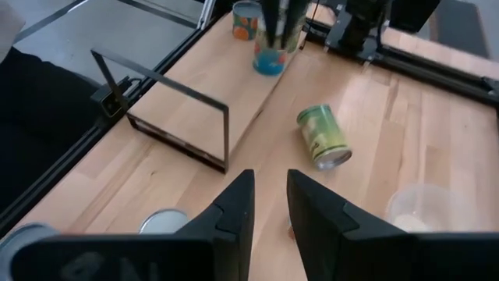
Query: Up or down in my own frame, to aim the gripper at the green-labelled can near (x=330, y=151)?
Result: down
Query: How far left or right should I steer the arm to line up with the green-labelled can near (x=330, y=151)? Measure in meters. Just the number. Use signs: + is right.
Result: +0.122
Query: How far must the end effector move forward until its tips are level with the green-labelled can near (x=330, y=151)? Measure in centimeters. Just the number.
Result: 28.1
